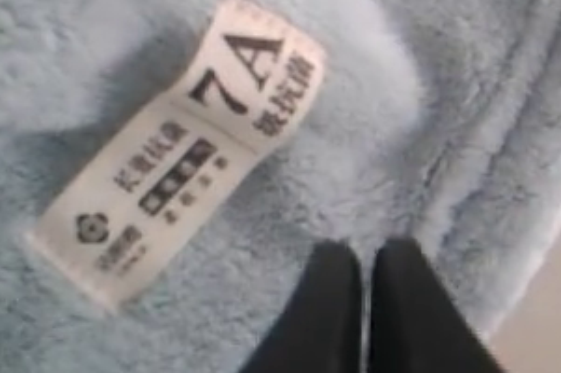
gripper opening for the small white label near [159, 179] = 2.0 centimetres.
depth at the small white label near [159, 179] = 14.9 centimetres.
